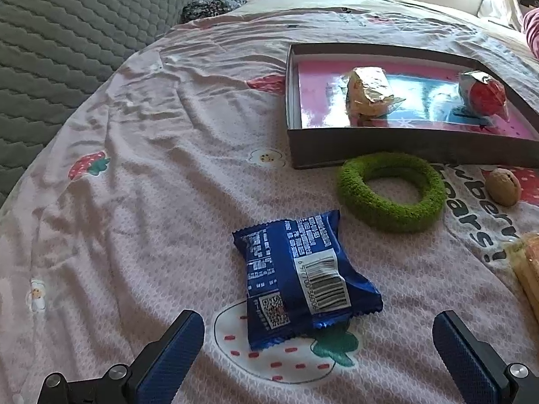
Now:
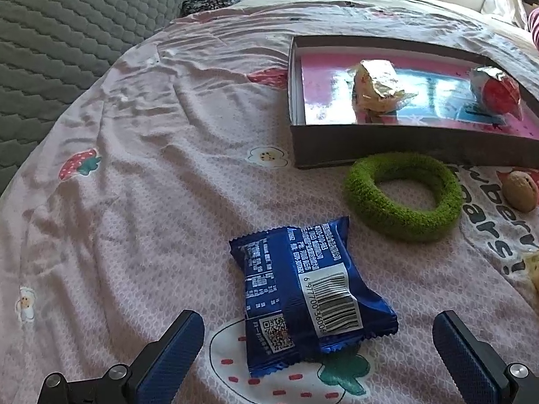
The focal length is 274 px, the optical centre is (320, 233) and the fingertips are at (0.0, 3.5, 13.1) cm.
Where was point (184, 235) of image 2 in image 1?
[191, 228]
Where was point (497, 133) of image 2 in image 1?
[483, 134]
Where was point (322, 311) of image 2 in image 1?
[314, 289]
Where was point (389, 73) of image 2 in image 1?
[380, 79]
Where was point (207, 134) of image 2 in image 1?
[211, 138]
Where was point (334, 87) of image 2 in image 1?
[330, 92]
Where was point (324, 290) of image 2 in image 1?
[316, 271]
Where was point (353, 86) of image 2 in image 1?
[346, 92]
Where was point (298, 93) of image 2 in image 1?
[295, 99]
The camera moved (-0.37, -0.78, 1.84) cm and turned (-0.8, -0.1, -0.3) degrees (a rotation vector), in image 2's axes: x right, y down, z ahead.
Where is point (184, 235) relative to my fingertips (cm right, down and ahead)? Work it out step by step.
Match in image 1: (191, 228)
Lens distortion: too large to triangulate
Estimated depth ≈ 15.8 cm
Right of the camera ≈ -8.6 cm
Down from the camera ≈ 0.1 cm
From the fingertips = (right, down, depth) - fingertips = (-8.6, 0.1, 15.8) - (0.0, 3.5, 13.1) = (-8.6, -3.4, 2.7) cm
Between the fingers? no
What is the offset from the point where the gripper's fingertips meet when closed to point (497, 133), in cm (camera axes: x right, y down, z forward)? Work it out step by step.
Match in image 1: (483, 134)
Lens distortion: too large to triangulate
Estimated depth ≈ 17.8 cm
Right of the camera ≈ 14.3 cm
Down from the camera ≈ -8.1 cm
From the fingertips = (right, down, depth) - fingertips = (14.3, -8.1, 17.8) - (0.0, 3.5, 13.1) = (14.3, -11.6, 4.7) cm
Between the fingers? no
